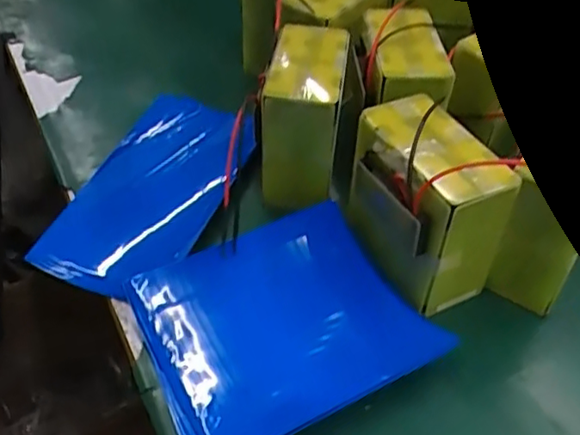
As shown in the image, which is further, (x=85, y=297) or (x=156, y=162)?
(x=85, y=297)

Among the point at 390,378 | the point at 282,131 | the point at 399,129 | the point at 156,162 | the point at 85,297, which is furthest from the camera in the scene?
the point at 85,297

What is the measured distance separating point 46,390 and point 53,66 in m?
0.613

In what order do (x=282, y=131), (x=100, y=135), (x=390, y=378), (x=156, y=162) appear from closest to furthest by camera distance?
(x=390, y=378), (x=282, y=131), (x=156, y=162), (x=100, y=135)

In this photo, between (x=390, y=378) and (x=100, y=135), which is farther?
(x=100, y=135)

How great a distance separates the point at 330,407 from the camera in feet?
1.505

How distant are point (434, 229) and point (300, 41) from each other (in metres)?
0.253

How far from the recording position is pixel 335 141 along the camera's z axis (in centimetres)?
60.7

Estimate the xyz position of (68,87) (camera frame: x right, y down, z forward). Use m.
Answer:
(-0.303, -0.178, 0.840)

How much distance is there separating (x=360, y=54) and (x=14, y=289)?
0.705 meters

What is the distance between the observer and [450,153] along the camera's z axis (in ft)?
1.701

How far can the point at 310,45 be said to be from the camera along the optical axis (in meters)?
0.628

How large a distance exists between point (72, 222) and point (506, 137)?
0.480m

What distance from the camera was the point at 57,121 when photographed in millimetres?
761

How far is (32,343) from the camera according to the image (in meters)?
1.072

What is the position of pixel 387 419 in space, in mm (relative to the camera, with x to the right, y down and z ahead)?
(79, 164, 497)

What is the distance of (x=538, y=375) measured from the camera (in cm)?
52.6

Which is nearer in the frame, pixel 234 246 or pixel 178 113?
pixel 234 246

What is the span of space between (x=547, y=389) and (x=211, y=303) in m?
0.301

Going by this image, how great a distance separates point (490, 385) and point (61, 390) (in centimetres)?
90.7

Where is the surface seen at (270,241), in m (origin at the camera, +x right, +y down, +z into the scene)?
(-0.018, 0.023, 0.586)

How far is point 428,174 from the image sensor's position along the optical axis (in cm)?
49.9

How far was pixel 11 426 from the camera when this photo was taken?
1.163m
